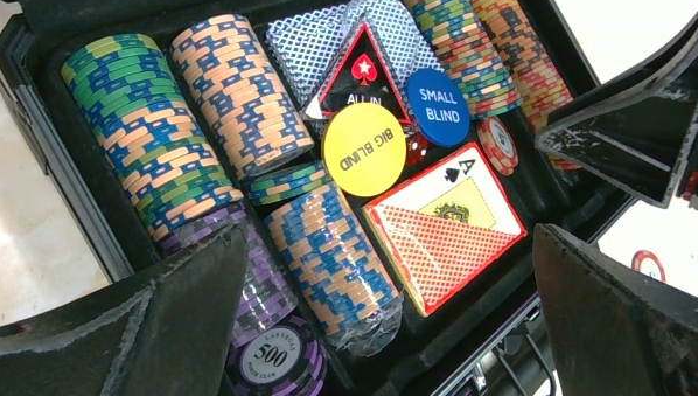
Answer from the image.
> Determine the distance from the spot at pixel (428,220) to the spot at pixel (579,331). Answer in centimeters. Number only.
16
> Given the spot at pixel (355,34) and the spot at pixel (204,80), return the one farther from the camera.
spot at pixel (355,34)
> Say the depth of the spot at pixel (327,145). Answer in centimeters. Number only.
25
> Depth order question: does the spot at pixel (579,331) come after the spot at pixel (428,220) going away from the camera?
No
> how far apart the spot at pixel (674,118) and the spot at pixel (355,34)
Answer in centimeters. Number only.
16
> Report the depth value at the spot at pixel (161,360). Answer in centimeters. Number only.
10
